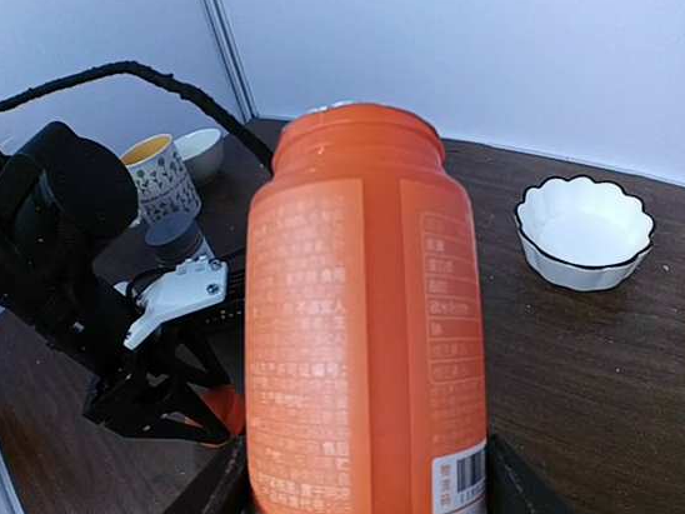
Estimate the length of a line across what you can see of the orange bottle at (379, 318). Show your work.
Physical size ≈ 4.6 cm
Edges: (246, 318), (480, 318)
Size in the image = 480 - 246 = 234 px
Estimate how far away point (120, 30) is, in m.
0.628
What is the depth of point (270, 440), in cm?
6.9
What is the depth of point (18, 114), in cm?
52.0
